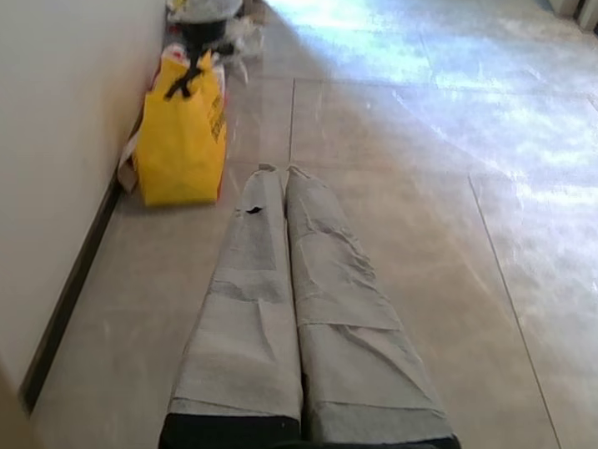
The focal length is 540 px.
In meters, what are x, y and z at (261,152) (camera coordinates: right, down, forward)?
(-0.095, -0.172, 1.290)

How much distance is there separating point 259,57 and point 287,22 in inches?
11.54

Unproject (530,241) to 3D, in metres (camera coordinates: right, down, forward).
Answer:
(0.455, 0.034, 1.143)

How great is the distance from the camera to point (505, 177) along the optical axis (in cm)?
129.4

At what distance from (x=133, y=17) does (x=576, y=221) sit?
1051mm

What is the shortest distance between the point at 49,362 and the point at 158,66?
0.886 meters

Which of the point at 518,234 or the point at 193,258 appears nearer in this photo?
the point at 193,258

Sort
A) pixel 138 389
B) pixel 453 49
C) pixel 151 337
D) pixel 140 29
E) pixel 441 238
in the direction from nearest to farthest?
pixel 138 389 → pixel 151 337 → pixel 441 238 → pixel 140 29 → pixel 453 49

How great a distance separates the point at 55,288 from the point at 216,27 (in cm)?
91.3

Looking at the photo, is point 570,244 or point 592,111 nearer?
point 570,244

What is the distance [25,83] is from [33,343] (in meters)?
0.389

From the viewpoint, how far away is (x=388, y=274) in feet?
3.417

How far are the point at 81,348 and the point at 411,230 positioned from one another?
671 mm

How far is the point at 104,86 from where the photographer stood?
101.1 cm

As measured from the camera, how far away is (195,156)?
40.51 inches

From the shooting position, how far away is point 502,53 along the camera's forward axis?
5.862 ft

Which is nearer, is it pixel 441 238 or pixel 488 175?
pixel 441 238

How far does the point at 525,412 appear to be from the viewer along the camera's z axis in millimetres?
858

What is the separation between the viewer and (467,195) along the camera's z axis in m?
1.235

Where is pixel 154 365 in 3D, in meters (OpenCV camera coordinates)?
(-0.232, 0.224, 0.841)

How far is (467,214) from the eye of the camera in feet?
3.894

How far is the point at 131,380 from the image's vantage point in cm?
81.7

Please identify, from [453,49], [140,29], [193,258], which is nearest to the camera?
[193,258]
